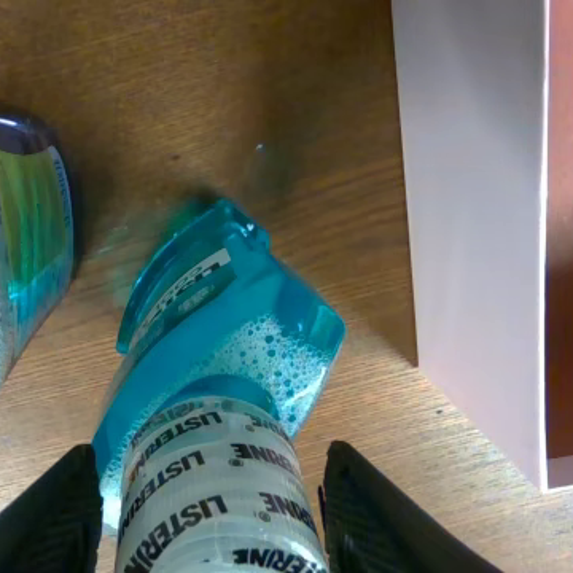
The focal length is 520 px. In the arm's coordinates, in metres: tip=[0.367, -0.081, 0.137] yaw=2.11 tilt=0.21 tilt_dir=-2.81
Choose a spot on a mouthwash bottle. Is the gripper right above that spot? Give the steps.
Mouthwash bottle: pixel (231, 331)
Going straight down, the gripper lands at: (201, 279)
Error right in the image ≈ 0.005 m
Error up in the image ≈ 0.020 m, after correcting for the viewing angle (in raw pixels, the point is below the landing spot)
Image right, in the arm's axes = (cos(yaw), sin(yaw)) = (cos(2.11), sin(2.11)) = (-0.513, 0.858)
Image up, in the arm's axes = (-sin(yaw), cos(yaw)) = (-0.858, -0.513)
Move = error right × image right + error up × image up = 0.005 × (-0.513, 0.858) + 0.020 × (-0.858, -0.513) = (-0.020, -0.006) m
New position = tip + move = (0.367, -0.081) + (-0.020, -0.006) = (0.347, -0.087) m
Distance to move = √((-0.020)² + (-0.006)²) = 0.021 m
Lined up (within 0.02 m)? 0.021 ≥ 0.02, so no
